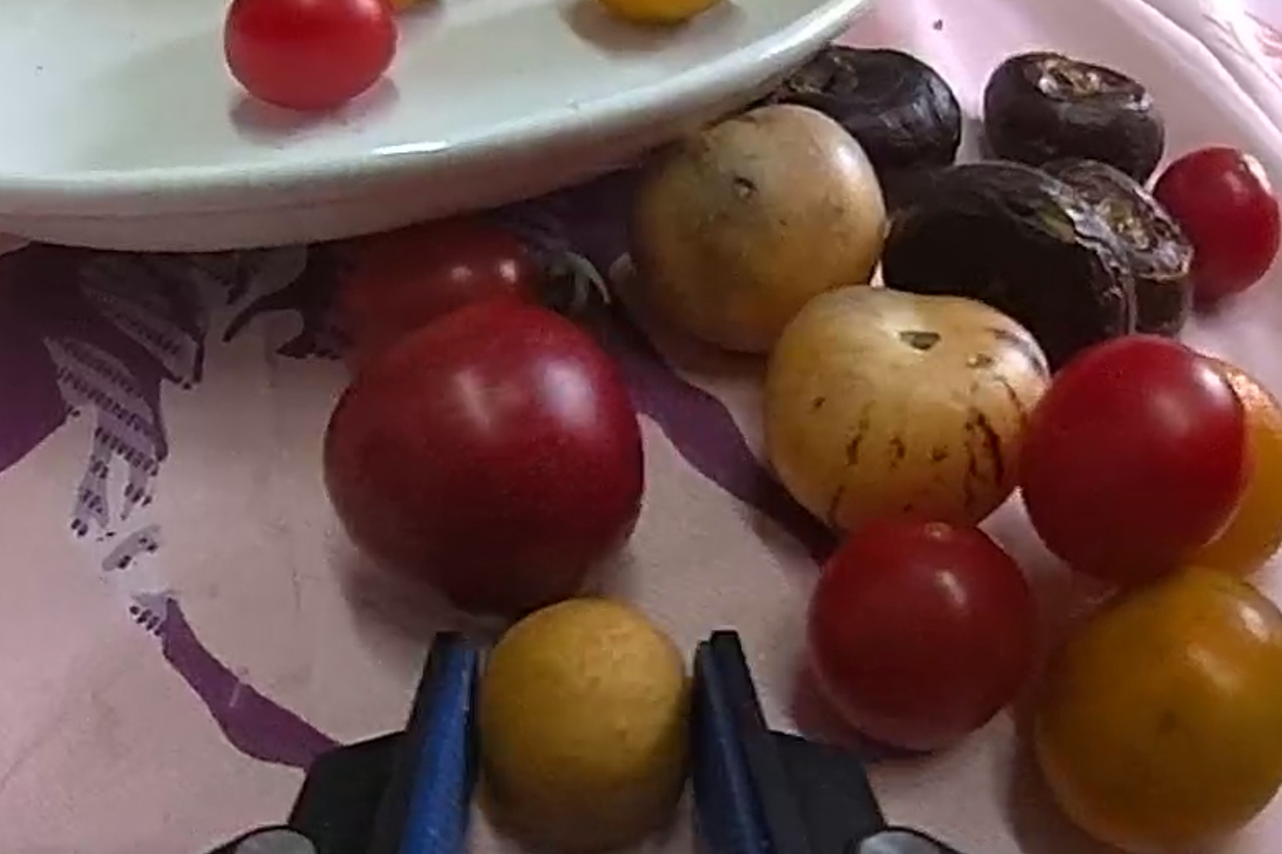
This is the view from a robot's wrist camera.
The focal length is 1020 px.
Which appears later when sweeping across the photo from right to left, the orange tomato @ 1168,707 or the small yellow-brown fruit @ 586,718?
A) the small yellow-brown fruit B) the orange tomato
-> A
If the items were listed from top to bottom as they appear in the image, would the small yellow-brown fruit @ 586,718 come before the big red tomato @ 483,450?
A) no B) yes
-> A
If the left half of the photo were blacked out, could you still see the orange tomato @ 1168,707?
A) no B) yes
-> B
Turn the image a quarter turn counterclockwise. Which of the orange tomato @ 1168,707 or the big red tomato @ 483,450 would then be further left?
A) the big red tomato B) the orange tomato
-> A
